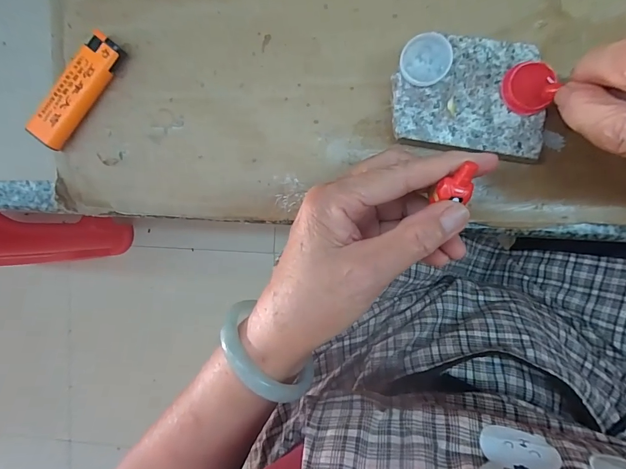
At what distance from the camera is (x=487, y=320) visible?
31.7 cm

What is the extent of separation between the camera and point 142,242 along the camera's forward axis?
3.410 ft

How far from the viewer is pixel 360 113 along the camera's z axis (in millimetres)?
231

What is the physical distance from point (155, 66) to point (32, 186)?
12.7 centimetres

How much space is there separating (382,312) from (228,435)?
0.554 feet

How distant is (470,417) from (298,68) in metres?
0.22

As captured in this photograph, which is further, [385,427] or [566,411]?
[566,411]

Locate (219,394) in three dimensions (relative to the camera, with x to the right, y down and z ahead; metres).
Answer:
(-0.055, 0.092, 0.206)

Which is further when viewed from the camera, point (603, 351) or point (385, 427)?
point (603, 351)

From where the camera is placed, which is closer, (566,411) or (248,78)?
(248,78)

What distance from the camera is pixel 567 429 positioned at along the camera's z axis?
0.22 m

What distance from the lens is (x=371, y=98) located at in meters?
0.23

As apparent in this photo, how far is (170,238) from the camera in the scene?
1037 millimetres

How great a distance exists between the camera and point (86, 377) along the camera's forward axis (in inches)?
49.64

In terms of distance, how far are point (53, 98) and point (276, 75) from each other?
0.471 feet

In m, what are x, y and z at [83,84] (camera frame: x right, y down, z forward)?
(-0.147, -0.096, 0.221)

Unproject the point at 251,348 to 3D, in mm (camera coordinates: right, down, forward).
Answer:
(-33, 62, 193)

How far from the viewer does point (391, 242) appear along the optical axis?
170 millimetres

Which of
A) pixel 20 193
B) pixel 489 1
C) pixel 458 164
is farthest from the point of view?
pixel 20 193

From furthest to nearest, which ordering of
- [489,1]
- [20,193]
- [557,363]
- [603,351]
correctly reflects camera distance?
1. [603,351]
2. [557,363]
3. [20,193]
4. [489,1]

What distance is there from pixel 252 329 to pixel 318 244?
0.201 ft

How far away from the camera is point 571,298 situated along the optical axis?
1.192 ft

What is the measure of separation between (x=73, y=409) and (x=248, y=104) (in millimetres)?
1411
